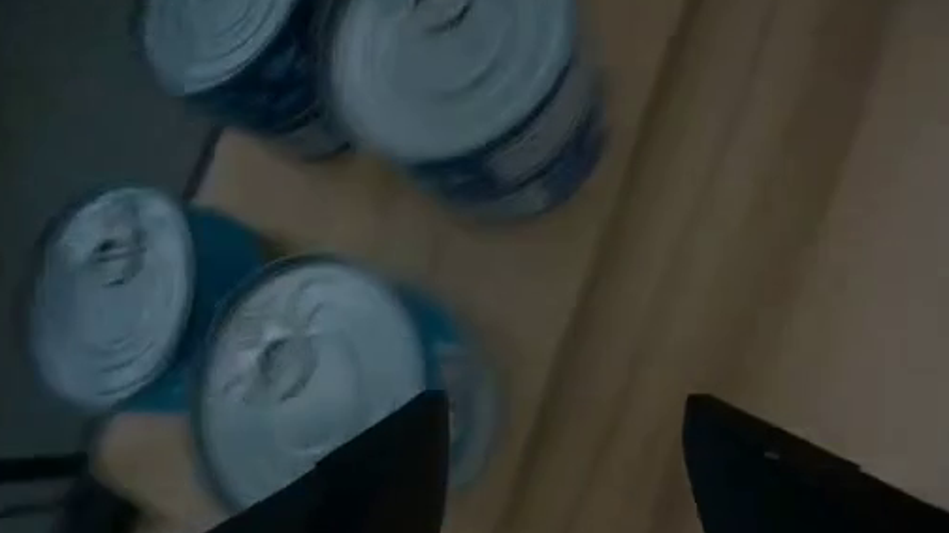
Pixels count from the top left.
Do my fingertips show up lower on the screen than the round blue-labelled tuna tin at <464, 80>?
yes
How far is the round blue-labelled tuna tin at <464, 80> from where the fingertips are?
11.2 cm
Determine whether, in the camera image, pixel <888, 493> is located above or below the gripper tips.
below
